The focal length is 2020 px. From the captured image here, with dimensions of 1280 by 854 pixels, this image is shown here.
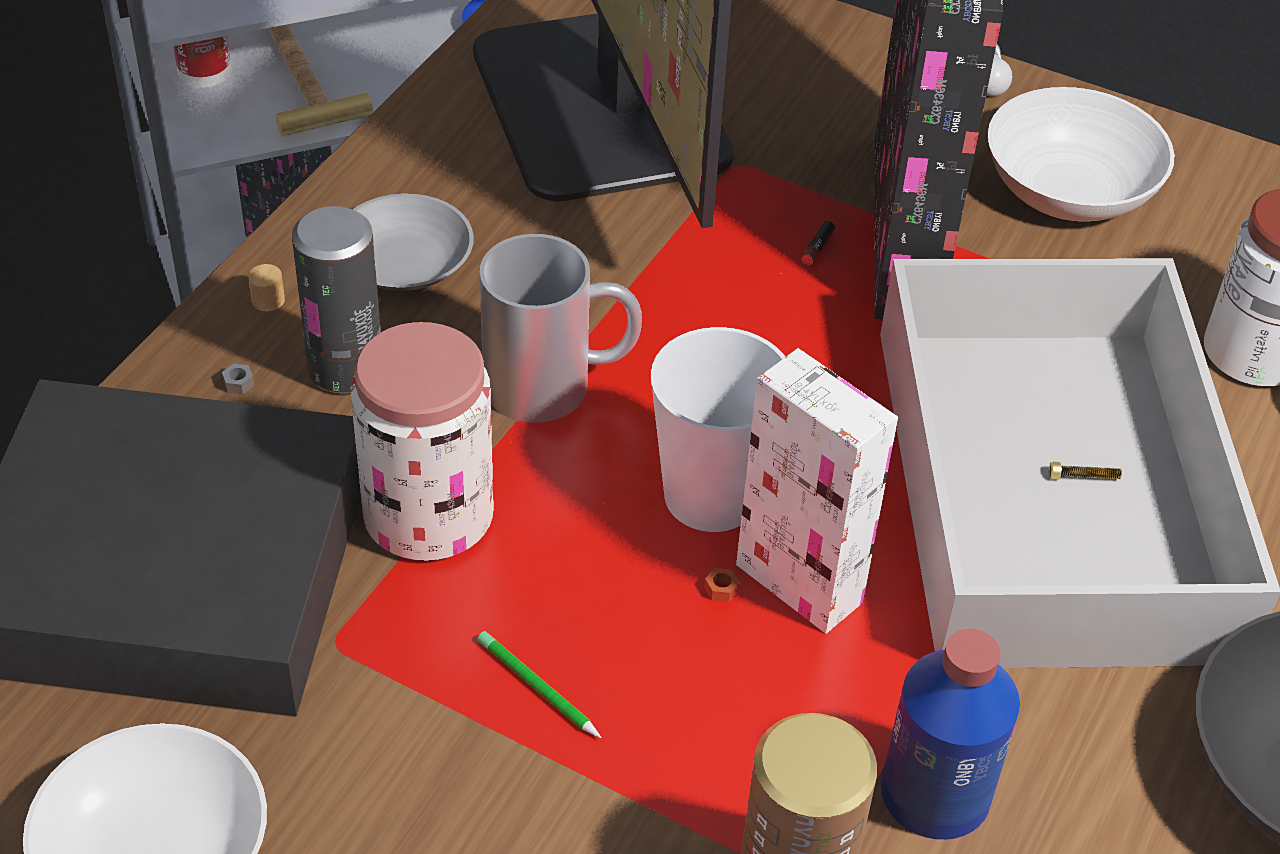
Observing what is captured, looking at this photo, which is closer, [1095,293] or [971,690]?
[971,690]

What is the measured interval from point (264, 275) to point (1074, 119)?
25.79 inches

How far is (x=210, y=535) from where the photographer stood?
1252mm

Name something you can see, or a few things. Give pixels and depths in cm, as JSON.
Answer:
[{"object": "bottle", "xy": [950, 738], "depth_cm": 111.5}, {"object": "bolt", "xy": [1082, 471], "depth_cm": 137.4}]

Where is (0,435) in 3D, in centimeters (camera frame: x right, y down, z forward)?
(-79.4, 1.1, 250.1)

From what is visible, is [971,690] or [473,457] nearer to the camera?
[971,690]

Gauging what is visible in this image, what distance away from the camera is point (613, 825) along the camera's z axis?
3.891 ft

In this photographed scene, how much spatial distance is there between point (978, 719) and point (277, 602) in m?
0.423

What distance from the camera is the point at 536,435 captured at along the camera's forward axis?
139.5cm

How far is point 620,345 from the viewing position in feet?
4.603

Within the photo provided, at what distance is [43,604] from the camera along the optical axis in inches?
47.68

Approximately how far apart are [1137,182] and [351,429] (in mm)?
666

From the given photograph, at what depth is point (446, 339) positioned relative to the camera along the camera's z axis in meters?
1.254

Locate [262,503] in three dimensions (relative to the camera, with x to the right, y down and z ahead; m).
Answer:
(-0.238, 0.048, 1.271)

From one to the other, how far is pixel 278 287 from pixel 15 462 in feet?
0.828

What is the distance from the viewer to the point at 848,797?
1.062 m

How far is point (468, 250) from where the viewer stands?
1.487m

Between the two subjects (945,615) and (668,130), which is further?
(668,130)
